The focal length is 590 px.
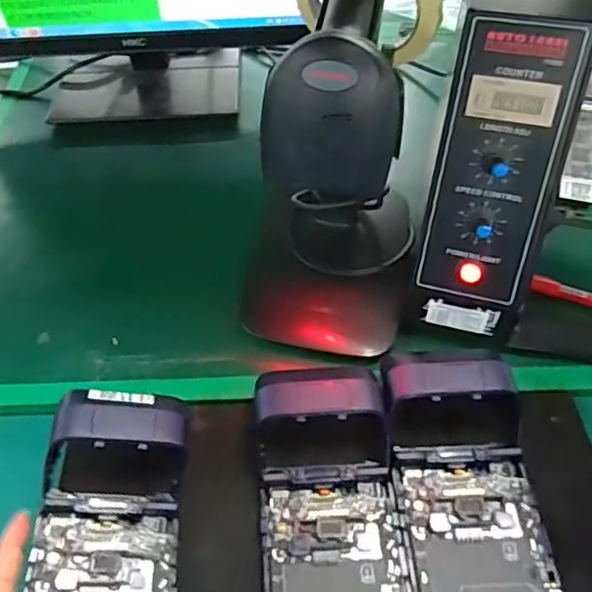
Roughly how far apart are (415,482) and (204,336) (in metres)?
0.172

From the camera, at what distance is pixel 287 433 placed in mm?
430

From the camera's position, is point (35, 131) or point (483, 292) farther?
point (35, 131)

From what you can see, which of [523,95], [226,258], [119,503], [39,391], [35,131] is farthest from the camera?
[35,131]

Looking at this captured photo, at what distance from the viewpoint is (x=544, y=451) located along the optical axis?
0.429m

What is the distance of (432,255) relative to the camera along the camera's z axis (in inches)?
15.72

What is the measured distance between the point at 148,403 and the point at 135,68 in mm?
427

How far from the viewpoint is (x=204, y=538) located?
0.383 metres

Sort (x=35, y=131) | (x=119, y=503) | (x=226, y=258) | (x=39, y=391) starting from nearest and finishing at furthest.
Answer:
(x=119, y=503), (x=39, y=391), (x=226, y=258), (x=35, y=131)

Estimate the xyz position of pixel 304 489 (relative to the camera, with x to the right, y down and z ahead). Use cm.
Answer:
(0.4, 11.5, 38.8)

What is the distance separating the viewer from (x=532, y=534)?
1.240 feet

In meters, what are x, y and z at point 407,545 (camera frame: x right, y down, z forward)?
(0.062, 0.139, 0.374)

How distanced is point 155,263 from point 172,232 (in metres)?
0.039

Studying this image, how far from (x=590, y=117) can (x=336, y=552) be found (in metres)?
0.307

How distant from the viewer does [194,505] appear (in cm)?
39.0

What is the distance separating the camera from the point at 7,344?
45.4cm

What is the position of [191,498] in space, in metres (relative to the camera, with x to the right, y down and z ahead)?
(-0.067, 0.123, 0.391)

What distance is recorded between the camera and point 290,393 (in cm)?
38.8

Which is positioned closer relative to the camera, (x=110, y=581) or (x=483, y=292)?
(x=110, y=581)

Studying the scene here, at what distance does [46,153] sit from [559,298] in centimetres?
50.5

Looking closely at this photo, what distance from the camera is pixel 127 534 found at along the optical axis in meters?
0.363

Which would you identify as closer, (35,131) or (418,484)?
(418,484)

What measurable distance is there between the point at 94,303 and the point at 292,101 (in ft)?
0.926
